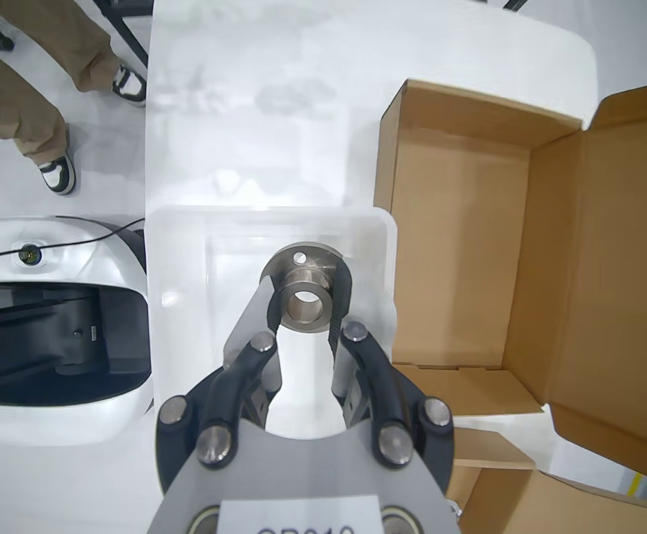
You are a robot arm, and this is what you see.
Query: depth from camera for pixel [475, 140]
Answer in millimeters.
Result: 286
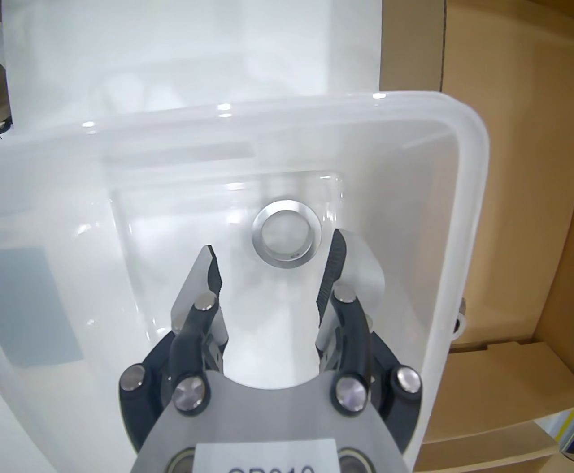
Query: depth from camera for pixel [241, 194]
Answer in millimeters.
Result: 156
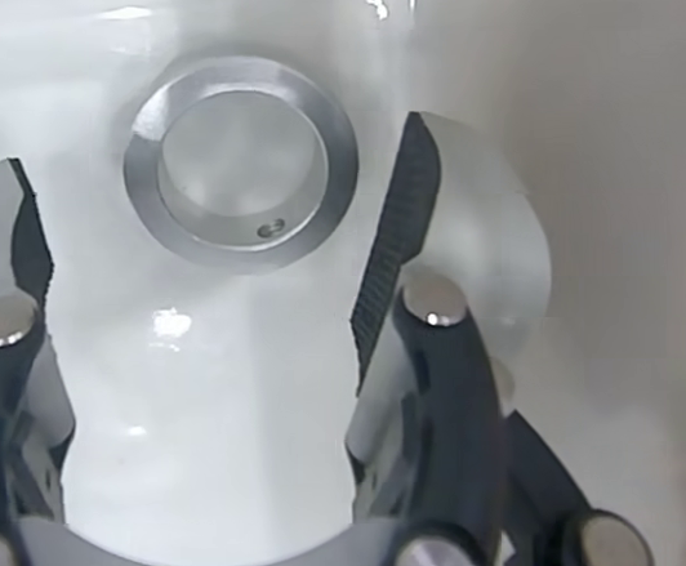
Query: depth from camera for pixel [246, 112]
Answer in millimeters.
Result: 137
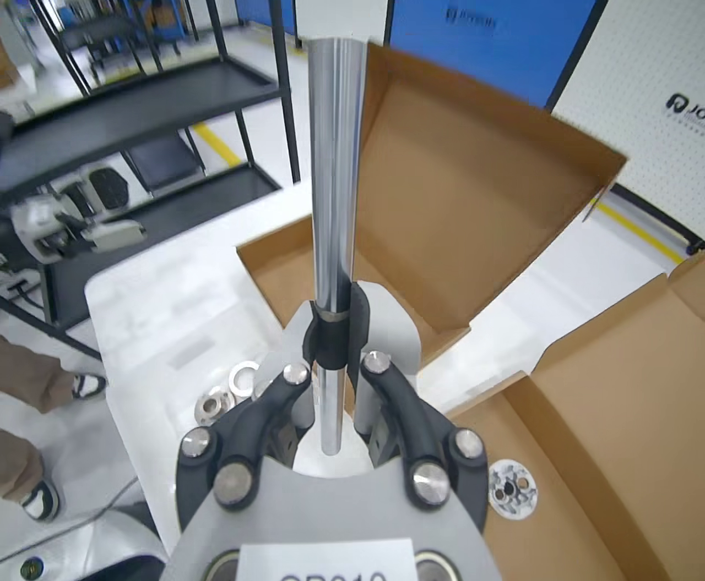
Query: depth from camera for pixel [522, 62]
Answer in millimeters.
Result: 1324
